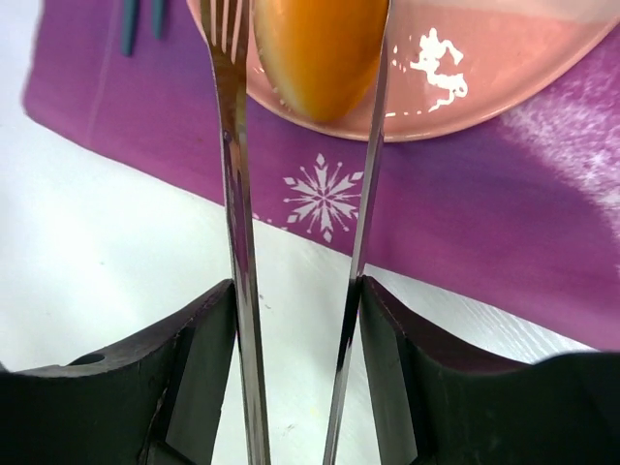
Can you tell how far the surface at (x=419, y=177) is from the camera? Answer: 6.9 inches.
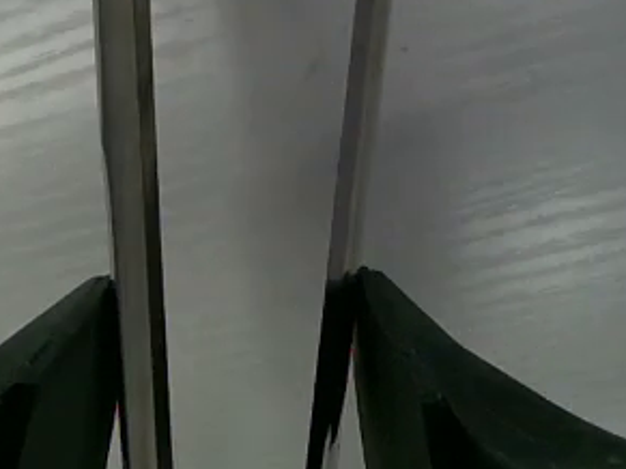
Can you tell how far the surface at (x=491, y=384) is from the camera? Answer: 3.8 inches.
